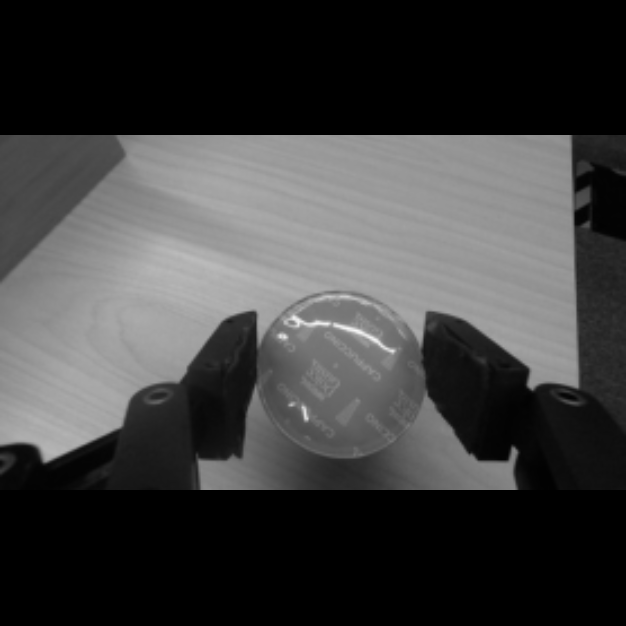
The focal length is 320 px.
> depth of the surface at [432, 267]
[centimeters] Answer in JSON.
{"answer_cm": 17.0}
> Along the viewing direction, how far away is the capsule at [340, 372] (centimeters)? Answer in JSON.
{"answer_cm": 8.5}
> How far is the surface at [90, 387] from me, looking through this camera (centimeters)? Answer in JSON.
{"answer_cm": 13.7}
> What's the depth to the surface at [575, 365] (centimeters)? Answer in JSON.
{"answer_cm": 15.0}
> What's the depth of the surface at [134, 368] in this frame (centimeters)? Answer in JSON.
{"answer_cm": 14.1}
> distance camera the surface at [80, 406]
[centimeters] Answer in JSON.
{"answer_cm": 13.3}
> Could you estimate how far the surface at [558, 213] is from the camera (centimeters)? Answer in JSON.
{"answer_cm": 19.5}
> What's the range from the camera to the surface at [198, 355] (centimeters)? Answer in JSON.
{"answer_cm": 7.1}
